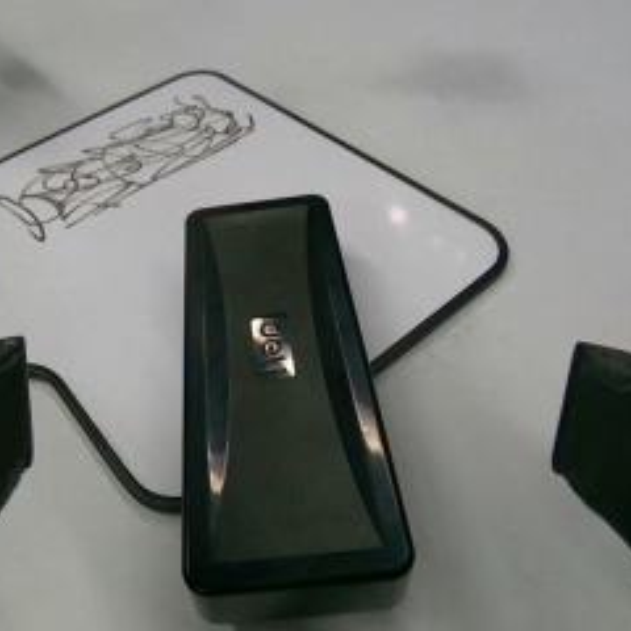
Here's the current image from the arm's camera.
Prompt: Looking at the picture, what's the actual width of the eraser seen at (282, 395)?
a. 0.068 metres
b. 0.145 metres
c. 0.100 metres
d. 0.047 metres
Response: d. 0.047 metres

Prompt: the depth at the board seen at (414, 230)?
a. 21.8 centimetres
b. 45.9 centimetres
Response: a. 21.8 centimetres

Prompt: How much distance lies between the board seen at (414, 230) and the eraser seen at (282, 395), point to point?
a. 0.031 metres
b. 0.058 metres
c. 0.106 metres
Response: c. 0.106 metres

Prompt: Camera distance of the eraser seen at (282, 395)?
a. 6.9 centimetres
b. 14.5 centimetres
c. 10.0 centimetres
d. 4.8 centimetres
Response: b. 14.5 centimetres

